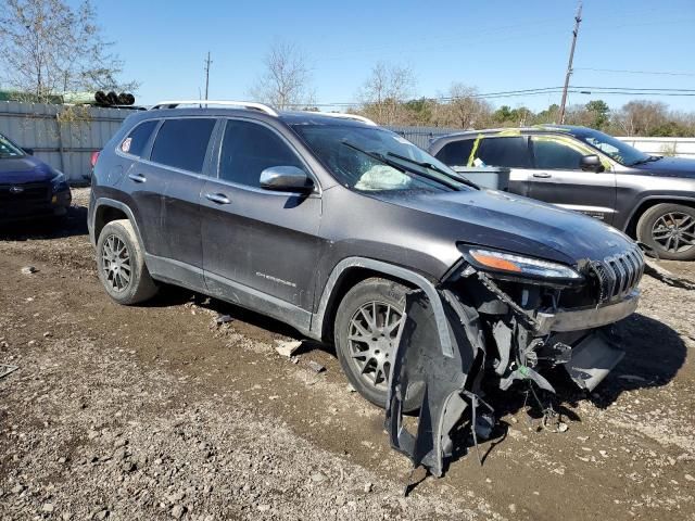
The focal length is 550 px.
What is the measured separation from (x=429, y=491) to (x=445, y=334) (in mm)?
786

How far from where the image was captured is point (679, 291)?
635cm

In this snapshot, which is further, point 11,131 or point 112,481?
point 11,131

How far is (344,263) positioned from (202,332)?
186cm

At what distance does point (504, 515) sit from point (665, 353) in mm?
2783

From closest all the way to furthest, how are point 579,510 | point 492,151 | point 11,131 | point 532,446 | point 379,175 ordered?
point 579,510 < point 532,446 < point 379,175 < point 492,151 < point 11,131

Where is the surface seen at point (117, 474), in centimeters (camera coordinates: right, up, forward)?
(-116, -108, 279)

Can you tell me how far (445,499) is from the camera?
271cm

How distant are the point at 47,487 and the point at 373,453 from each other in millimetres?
1642

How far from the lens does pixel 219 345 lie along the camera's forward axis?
14.7ft

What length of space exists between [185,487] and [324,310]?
4.50ft

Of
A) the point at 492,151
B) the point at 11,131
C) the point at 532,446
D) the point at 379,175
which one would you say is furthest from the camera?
the point at 11,131

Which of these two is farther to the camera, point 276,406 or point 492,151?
point 492,151

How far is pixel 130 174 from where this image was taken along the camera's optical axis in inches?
196

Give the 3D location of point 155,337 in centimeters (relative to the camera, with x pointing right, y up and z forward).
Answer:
(-159, -63, 460)

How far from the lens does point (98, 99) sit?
18.2 m

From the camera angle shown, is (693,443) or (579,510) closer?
(579,510)

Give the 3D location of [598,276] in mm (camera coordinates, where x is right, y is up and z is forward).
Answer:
(1401, -88, 3092)

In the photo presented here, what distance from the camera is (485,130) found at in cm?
888

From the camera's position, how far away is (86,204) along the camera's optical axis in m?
11.2

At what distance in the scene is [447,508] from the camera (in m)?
2.64

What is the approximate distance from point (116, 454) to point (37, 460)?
1.28 feet

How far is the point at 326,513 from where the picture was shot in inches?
102
